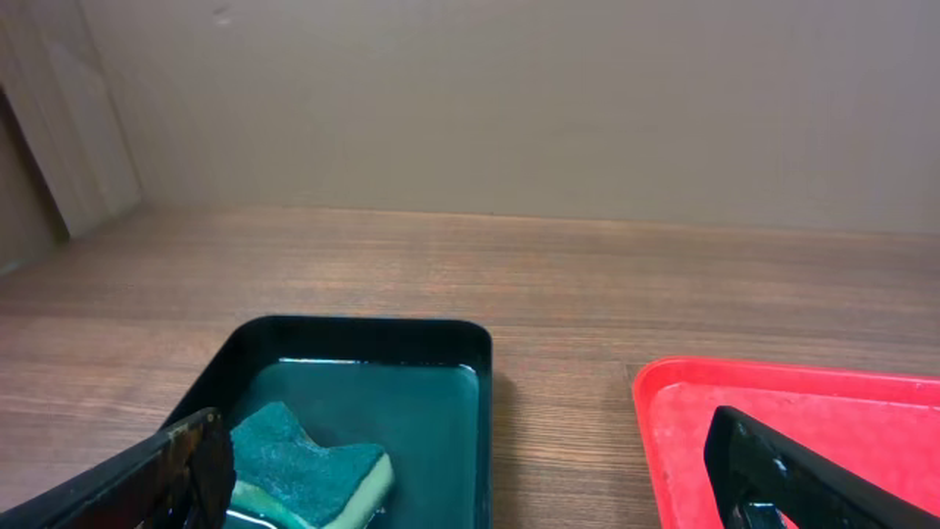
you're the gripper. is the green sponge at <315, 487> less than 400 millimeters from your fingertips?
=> Yes
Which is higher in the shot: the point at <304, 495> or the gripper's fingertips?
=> The gripper's fingertips
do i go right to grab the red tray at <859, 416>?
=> Yes
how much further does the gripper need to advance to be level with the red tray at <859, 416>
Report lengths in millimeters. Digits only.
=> 172
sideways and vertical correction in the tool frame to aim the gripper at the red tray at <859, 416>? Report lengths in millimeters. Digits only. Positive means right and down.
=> 264, 159
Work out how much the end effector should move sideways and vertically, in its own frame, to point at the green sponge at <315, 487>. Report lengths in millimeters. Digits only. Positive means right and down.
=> -79, 136
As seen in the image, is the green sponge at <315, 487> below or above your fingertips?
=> Below
